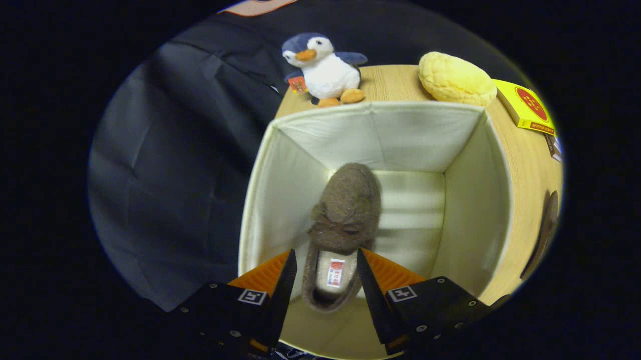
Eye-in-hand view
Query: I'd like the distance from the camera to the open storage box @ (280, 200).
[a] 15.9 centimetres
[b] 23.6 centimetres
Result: a
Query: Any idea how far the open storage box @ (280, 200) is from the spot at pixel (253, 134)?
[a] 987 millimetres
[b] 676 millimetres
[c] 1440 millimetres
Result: b
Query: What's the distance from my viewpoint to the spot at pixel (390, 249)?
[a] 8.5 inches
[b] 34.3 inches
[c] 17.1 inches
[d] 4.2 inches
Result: a
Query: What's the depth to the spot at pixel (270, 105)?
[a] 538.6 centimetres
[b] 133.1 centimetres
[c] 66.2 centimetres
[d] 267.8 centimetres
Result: c
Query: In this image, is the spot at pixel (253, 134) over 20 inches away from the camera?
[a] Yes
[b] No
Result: a
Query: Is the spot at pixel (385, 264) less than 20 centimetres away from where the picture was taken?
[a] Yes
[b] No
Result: a
